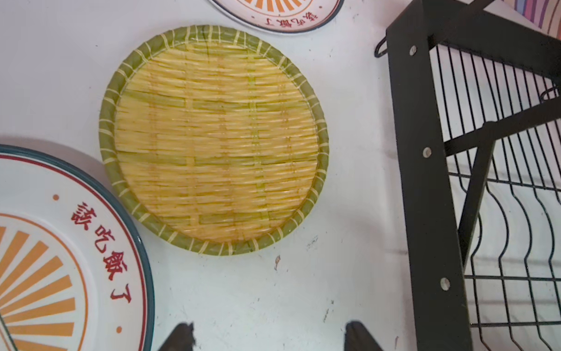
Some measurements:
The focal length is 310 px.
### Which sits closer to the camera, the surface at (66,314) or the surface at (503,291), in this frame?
The surface at (66,314).

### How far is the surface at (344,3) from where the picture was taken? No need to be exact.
Approximately 14 inches.

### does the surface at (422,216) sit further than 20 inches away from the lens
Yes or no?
No.

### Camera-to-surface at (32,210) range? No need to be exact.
Approximately 8 inches.

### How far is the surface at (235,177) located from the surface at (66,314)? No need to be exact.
Approximately 5 inches.

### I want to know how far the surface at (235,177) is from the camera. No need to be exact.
Approximately 10 inches.

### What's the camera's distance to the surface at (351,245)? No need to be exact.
Approximately 11 inches.

